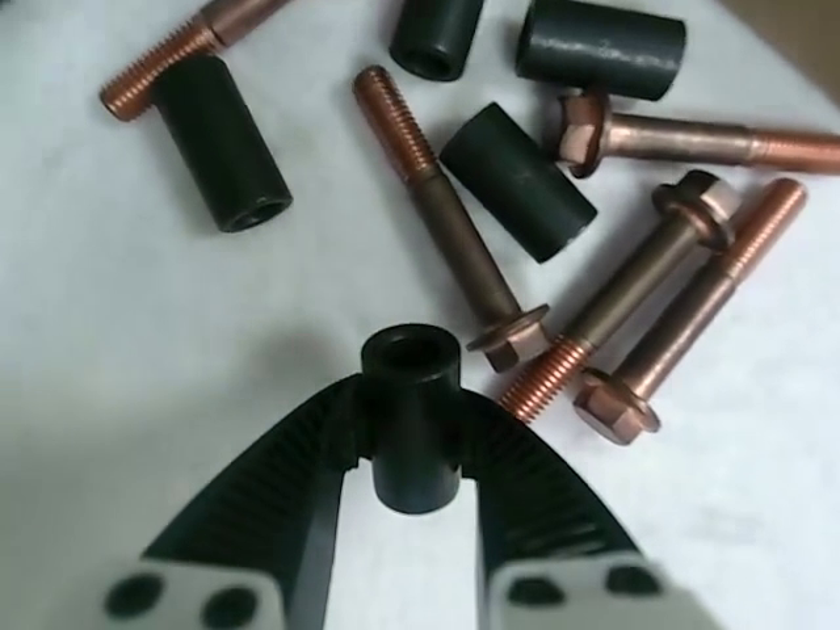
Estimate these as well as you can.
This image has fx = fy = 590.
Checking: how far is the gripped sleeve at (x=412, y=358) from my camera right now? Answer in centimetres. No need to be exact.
13 cm
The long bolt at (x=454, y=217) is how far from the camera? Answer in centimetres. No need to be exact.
14 cm
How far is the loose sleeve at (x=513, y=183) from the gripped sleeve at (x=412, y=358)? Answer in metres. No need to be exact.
0.05 m
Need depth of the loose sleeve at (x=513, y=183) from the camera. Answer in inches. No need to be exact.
5 in
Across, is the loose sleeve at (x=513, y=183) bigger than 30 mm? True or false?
False
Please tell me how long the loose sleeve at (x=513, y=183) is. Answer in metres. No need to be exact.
0.04 m
